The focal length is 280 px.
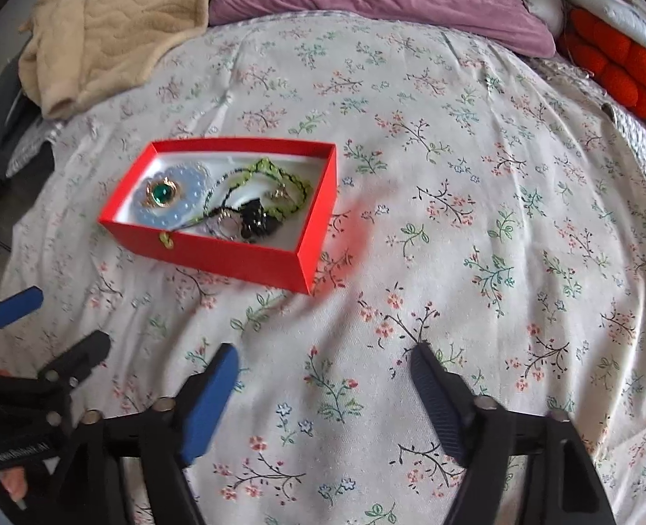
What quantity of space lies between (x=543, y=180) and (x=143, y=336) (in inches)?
16.34

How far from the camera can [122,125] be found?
0.339 m

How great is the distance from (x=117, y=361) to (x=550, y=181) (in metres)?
0.458

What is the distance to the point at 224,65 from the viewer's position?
1.061ft

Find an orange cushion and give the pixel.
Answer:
(616, 72)

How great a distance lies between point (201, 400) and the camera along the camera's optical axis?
0.074 m

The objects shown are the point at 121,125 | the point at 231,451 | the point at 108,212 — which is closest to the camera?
the point at 231,451

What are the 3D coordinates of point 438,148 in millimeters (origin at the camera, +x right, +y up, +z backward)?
(115, 117, -249)

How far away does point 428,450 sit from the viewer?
13.8 cm

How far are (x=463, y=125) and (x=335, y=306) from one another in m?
0.249

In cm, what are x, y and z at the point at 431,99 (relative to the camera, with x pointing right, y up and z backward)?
(12.9, 19.8, -27.8)

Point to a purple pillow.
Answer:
(380, 2)

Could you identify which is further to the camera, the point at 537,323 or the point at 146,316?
the point at 146,316

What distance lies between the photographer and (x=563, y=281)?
0.173 m

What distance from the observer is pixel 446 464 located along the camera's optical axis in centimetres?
13.2

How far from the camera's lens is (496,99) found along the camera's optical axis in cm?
27.2

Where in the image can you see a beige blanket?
(107, 26)

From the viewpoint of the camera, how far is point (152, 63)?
0.351 metres

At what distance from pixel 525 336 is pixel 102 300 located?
0.361 meters

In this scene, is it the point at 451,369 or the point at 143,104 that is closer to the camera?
the point at 451,369
